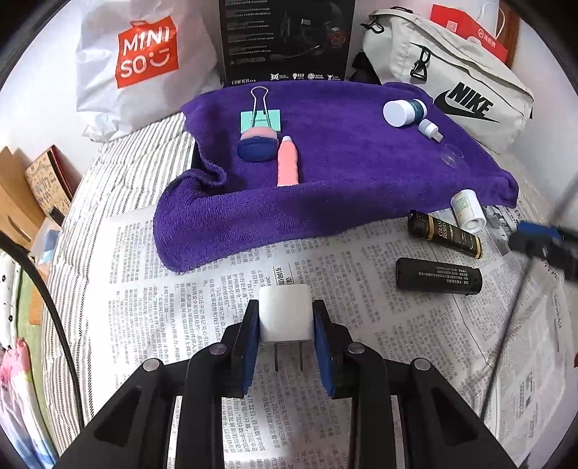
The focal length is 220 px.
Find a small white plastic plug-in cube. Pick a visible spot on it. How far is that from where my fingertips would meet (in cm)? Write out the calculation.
Where the fingertips would meet: pixel (285, 308), depth ≈ 13.1 cm
Small white plastic plug-in cube: pixel (285, 306), depth ≈ 10.2 cm
Ahead = object depth - fingertip depth = 10.2 - 13.1 = -2.9 cm
Right of the fingertips ≈ 0.0 cm
Down from the fingertips ≈ -0.8 cm
Total distance = sqrt(ahead^2 + right^2 + down^2) = sqrt((-2.9)^2 + 0.0^2 + (-0.8)^2) = 3.0 cm
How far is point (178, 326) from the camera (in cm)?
11.8
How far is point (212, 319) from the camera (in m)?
0.122
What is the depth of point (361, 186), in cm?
12.9
